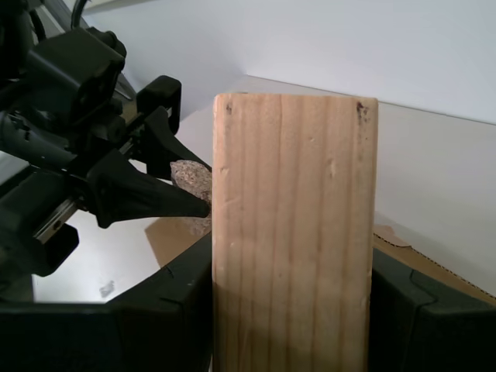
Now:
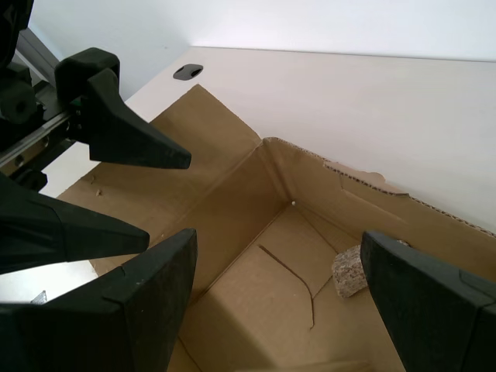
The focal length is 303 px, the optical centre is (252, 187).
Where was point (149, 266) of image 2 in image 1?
on the gripper
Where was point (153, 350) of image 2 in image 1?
on the gripper
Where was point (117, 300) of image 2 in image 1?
on the gripper
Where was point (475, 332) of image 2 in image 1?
on the gripper
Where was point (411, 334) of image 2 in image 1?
on the gripper
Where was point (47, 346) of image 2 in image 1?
on the gripper
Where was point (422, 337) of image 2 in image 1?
on the gripper
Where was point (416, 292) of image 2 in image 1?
on the gripper
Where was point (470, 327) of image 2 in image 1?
on the gripper
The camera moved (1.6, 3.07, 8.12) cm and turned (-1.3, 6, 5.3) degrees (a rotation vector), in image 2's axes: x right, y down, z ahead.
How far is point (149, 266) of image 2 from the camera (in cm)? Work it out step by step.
Match in image 1: it moves with the camera, so can't triangulate
Estimated depth ≈ 7.5 cm
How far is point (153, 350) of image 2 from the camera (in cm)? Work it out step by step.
Match in image 1: it moves with the camera, so can't triangulate
Estimated depth ≈ 7.2 cm
